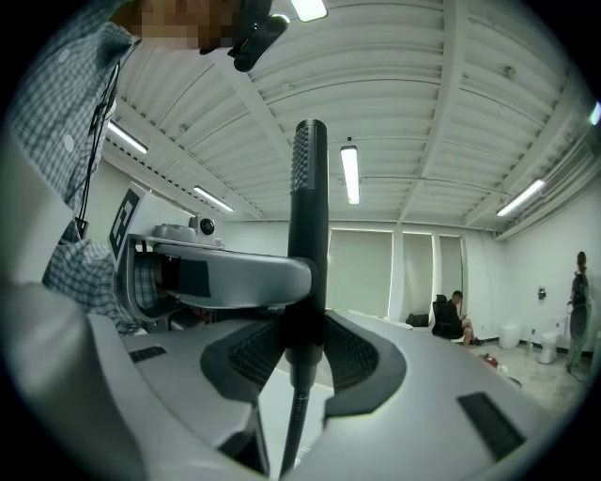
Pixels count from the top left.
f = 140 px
Let me know the depth of pixel (238, 135). Measure in centimeters. A rough figure will do.
172 centimetres.
For the log: distance between pixel (385, 246) and pixel (226, 205) in centimeters? A rough figure will do.
410 centimetres.
I need to know if pixel (387, 246) is closer than 430 centimetres to the camera.
Yep.
Using depth, how far is pixel (238, 135) from pixel (285, 225) in centimeters? A rough figure will do.
267 centimetres.
